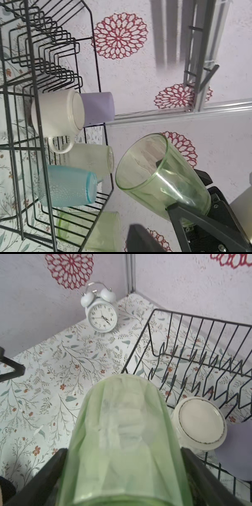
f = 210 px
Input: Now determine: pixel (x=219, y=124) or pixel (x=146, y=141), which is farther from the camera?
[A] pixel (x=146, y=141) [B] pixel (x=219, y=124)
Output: [B] pixel (x=219, y=124)
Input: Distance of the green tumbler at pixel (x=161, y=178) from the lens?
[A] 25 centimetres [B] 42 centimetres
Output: [A] 25 centimetres
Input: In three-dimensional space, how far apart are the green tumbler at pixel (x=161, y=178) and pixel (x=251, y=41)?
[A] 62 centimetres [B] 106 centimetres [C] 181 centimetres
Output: [A] 62 centimetres
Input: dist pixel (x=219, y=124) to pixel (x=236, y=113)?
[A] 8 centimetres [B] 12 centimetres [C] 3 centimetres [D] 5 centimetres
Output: [A] 8 centimetres
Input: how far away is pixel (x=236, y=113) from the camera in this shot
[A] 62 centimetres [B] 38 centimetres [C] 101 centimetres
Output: [C] 101 centimetres
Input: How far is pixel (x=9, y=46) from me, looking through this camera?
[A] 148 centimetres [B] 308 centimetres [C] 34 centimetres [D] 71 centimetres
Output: [C] 34 centimetres
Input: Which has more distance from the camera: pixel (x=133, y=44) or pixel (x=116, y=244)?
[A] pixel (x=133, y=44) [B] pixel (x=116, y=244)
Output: [A] pixel (x=133, y=44)
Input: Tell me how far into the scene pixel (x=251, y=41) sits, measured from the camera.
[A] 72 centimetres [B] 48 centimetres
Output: [A] 72 centimetres
